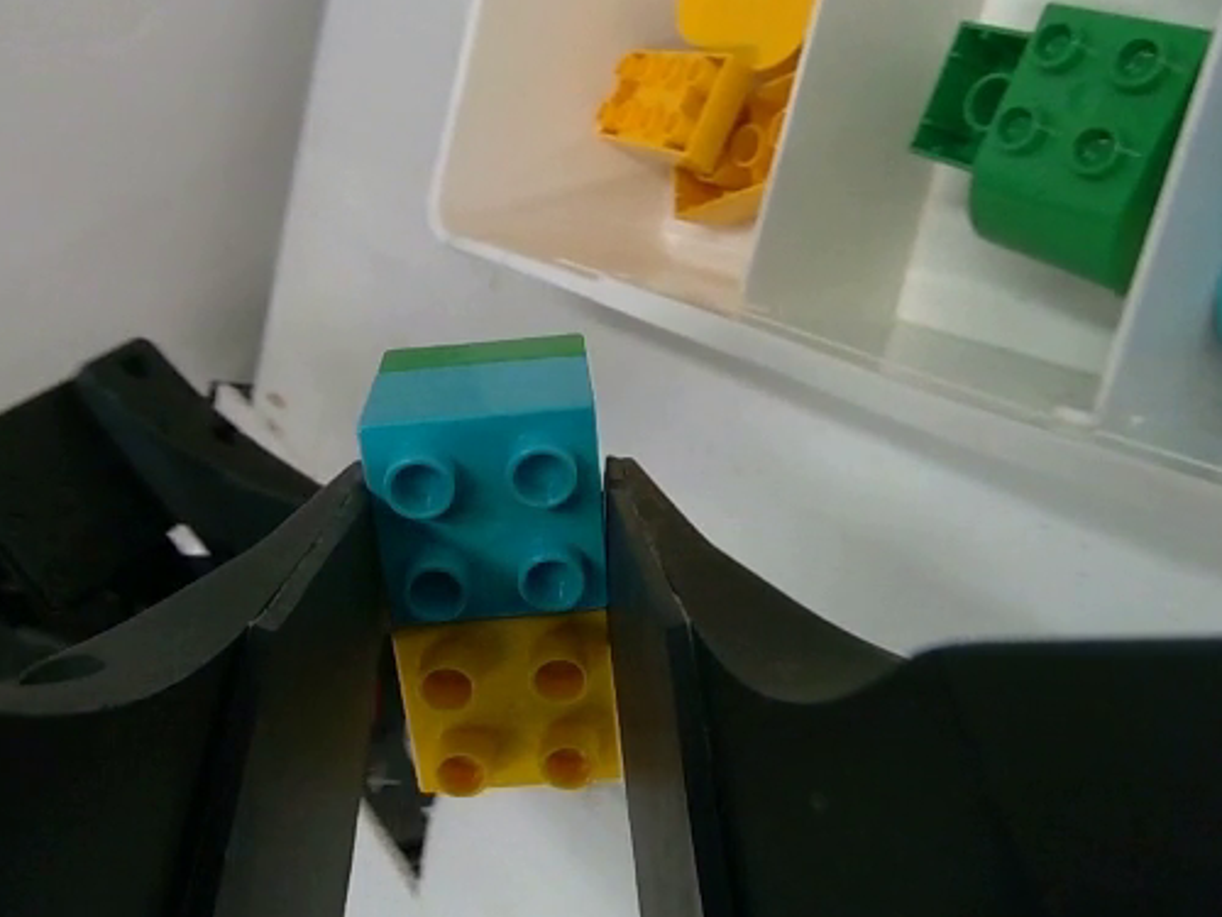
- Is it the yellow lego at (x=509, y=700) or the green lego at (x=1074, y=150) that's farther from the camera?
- The green lego.
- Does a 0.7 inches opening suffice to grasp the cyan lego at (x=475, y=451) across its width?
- No.
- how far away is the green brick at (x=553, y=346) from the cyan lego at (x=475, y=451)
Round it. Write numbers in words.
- One inch.
